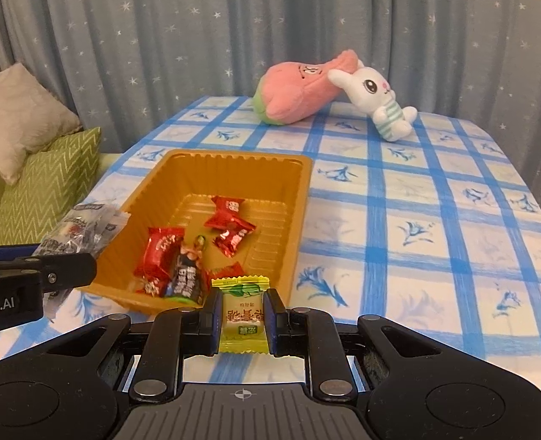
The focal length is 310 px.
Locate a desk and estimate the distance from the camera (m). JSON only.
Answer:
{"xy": [434, 232], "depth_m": 0.398}

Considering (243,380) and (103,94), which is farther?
(103,94)

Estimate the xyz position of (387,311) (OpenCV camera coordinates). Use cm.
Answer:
(12.5, 9.5, 30.9)

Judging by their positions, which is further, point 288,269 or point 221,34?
point 221,34

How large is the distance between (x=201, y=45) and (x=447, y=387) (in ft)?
3.21

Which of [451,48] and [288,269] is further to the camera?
[451,48]

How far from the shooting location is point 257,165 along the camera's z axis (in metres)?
0.44

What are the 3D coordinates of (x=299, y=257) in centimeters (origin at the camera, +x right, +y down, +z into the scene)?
(3.5, 4.4, 37.6)

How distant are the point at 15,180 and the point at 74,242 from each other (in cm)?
97.4

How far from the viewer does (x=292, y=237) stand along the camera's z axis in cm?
30.7

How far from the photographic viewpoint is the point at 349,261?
36.8 centimetres

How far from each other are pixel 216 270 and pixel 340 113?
1.824 feet

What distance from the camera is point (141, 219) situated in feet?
1.23

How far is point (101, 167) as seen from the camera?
0.99m

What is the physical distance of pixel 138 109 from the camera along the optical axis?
0.99m

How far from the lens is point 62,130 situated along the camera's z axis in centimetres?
99.6

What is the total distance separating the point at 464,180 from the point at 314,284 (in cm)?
36.7

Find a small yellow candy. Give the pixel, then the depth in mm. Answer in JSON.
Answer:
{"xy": [242, 317], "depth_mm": 132}

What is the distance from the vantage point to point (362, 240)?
39.5cm
